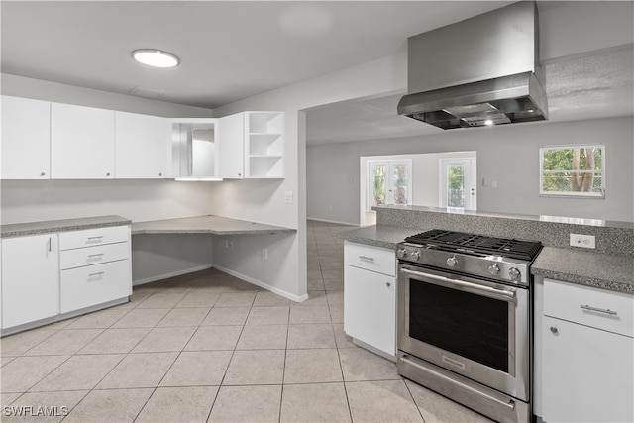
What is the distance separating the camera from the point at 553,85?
369 centimetres

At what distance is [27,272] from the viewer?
2855 mm

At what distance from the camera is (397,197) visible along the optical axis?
9320mm

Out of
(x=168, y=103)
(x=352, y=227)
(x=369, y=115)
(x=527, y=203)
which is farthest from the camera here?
(x=352, y=227)

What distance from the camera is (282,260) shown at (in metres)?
3.80

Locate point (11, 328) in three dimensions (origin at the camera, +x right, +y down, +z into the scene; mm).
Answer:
(-2564, 981, 2811)

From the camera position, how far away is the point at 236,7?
1978 mm

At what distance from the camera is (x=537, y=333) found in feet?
5.62

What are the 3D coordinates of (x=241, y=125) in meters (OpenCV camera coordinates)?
(-0.82, -0.94, 3.64)

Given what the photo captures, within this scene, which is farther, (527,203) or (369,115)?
(527,203)

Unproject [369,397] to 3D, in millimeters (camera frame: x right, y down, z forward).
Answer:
(314, 1124, 2021)

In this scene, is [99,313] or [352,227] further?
[352,227]

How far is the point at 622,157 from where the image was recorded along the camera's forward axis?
5.54m

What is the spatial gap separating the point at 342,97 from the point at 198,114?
2446 millimetres

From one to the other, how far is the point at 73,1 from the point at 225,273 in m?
3.43

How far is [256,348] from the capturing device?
8.58ft

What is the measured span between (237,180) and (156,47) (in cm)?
205

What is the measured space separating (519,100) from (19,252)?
3.91m

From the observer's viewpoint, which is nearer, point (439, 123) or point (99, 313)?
point (439, 123)

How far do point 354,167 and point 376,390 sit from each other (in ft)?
24.6

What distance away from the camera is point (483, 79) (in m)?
1.99

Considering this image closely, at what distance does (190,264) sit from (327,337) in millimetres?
2669

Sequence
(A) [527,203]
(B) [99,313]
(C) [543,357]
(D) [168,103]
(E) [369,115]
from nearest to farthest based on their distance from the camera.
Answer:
1. (C) [543,357]
2. (B) [99,313]
3. (D) [168,103]
4. (E) [369,115]
5. (A) [527,203]
